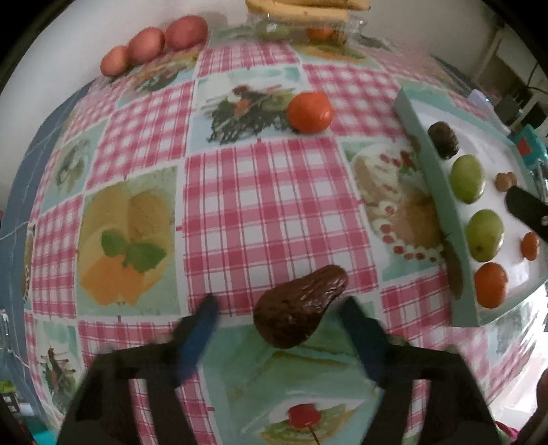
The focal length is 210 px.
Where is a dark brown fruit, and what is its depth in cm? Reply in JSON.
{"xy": [288, 313], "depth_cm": 9.3}
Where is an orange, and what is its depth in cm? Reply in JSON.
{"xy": [311, 112], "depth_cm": 13.3}
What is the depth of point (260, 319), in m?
0.096
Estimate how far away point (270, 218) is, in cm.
13.5
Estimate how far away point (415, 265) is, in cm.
12.7
